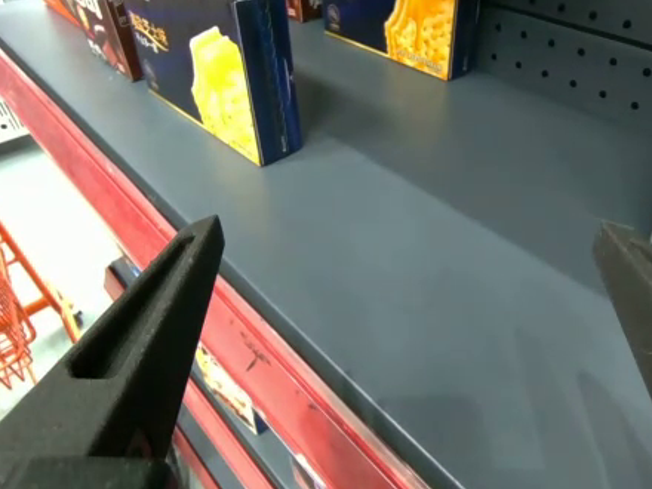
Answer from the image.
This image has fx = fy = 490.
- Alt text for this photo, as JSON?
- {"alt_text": "Black gripper fingers over a grey store shelf with a red front edge and dark blue and yellow boxes"}
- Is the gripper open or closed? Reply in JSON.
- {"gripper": "open"}
- Next: the grey shelf seen at (468, 292) or the pegboard seen at (587, 57), which is closer to the camera?
- the grey shelf
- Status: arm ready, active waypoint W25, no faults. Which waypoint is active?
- The active waypoint is W25.
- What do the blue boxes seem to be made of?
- Printed cardboard
